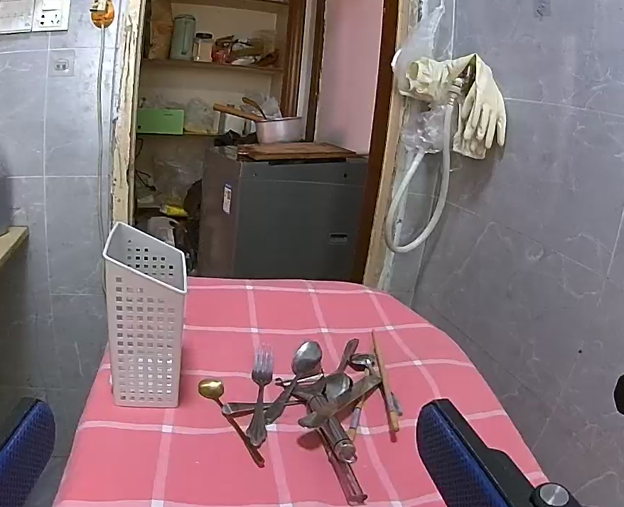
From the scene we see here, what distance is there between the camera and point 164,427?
1.263ft

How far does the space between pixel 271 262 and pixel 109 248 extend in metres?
1.14

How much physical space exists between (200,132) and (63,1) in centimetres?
139.0

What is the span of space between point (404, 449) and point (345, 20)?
1.83 meters

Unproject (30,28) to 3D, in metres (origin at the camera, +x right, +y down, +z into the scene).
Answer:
(-0.590, -0.513, 0.723)

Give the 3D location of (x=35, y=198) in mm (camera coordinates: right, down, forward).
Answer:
(-627, -137, 855)

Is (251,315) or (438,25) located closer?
(251,315)

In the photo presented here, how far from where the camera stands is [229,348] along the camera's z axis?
0.55m

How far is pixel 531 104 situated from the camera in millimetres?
858

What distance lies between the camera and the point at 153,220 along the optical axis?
1943mm

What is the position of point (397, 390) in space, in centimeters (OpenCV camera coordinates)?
(10.7, 16.1, 50.4)

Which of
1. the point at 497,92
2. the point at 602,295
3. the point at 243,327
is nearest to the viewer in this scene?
the point at 243,327

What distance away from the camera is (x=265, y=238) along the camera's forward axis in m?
1.49

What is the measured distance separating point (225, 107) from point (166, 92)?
545 mm

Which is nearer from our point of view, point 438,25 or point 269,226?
point 438,25

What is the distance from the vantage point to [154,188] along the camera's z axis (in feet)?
7.20

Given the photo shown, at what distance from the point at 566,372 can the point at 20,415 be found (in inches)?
36.49

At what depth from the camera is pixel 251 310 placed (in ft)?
2.12

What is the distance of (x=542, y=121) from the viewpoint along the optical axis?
831 mm

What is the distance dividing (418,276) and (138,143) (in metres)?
1.59

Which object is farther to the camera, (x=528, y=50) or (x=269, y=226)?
(x=269, y=226)

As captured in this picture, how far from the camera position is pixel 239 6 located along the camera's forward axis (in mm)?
2074

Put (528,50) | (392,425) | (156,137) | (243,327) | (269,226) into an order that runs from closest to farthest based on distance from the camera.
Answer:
(392,425)
(243,327)
(528,50)
(269,226)
(156,137)
